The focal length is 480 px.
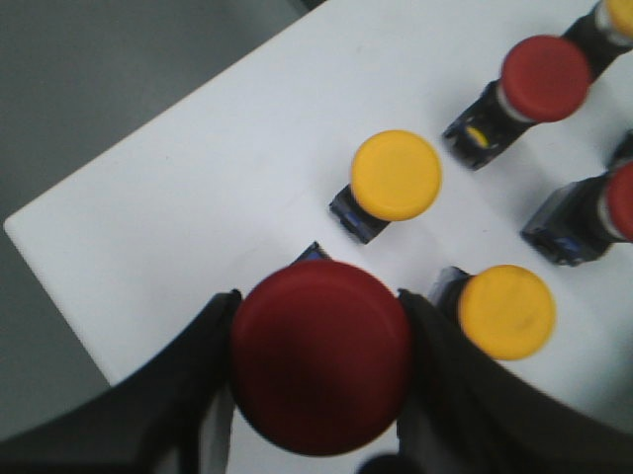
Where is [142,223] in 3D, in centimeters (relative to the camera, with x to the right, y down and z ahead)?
(-9.4, 0.5, 26.3)

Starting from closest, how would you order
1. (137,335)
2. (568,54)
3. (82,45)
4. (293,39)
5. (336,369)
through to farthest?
(336,369) → (568,54) → (137,335) → (293,39) → (82,45)

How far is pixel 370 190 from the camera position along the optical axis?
7.69 inches

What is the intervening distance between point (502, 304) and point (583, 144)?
0.145 metres

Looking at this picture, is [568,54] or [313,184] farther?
[313,184]

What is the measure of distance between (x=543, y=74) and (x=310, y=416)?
0.176 m

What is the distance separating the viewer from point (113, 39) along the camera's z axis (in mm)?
1061

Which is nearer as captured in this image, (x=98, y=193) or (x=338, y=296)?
(x=338, y=296)

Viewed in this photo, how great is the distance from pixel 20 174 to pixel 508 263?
3.351 feet

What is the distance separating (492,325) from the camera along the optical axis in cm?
19.0

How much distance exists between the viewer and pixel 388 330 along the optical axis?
102mm

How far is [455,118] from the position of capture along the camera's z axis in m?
0.283

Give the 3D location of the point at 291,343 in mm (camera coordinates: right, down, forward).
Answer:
(-5, 27, 101)

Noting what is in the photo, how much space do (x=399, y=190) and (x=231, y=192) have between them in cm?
10.8

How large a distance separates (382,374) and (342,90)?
21.0 centimetres

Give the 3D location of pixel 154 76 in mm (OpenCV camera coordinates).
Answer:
(-351, -299, 1052)

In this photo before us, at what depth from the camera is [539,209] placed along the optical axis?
0.902ft

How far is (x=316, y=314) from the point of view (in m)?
0.102

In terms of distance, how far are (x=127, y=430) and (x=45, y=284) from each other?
22.5 centimetres

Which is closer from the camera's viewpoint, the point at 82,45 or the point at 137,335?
the point at 137,335

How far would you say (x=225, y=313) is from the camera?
0.110m

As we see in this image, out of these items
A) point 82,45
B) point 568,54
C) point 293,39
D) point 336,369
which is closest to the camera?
point 336,369

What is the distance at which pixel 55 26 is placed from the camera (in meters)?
1.056
